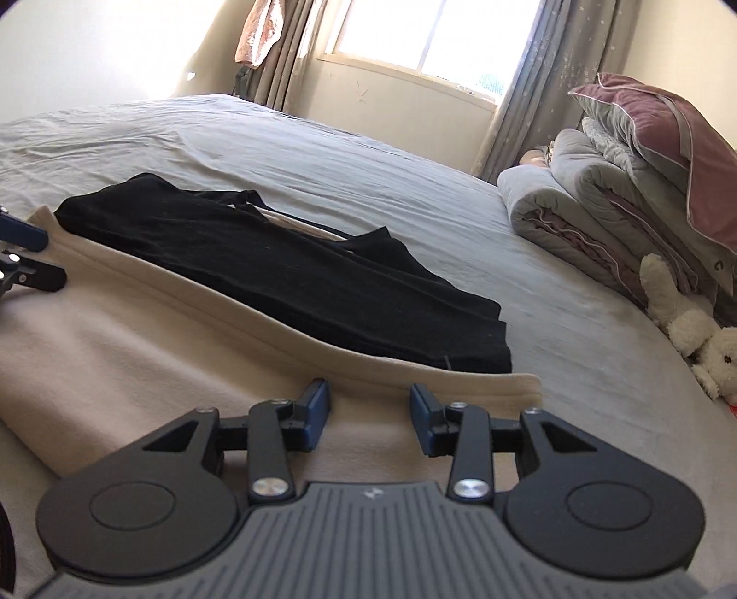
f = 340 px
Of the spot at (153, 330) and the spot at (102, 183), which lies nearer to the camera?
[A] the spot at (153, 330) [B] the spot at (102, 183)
A
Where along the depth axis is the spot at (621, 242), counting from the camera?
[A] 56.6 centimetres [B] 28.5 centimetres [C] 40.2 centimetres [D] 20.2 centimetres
A
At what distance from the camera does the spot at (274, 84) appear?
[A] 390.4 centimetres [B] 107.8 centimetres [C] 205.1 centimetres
C
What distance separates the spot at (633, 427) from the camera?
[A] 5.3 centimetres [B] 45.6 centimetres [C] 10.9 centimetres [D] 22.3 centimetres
D
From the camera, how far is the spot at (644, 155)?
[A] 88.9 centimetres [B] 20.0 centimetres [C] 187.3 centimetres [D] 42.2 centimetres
D
